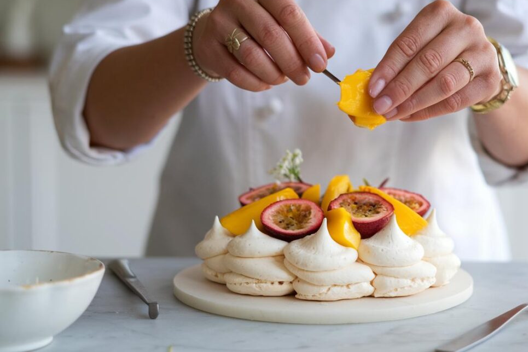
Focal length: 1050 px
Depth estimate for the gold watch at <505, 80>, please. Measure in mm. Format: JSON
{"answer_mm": 994}

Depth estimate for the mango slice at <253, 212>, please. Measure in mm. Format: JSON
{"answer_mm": 944}

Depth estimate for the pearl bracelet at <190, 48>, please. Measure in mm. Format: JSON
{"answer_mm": 994}

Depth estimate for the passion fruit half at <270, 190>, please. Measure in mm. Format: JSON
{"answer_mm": 1014}

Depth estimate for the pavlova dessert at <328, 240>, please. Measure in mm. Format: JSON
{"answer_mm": 878}

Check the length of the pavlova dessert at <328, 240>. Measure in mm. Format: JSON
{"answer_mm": 213}

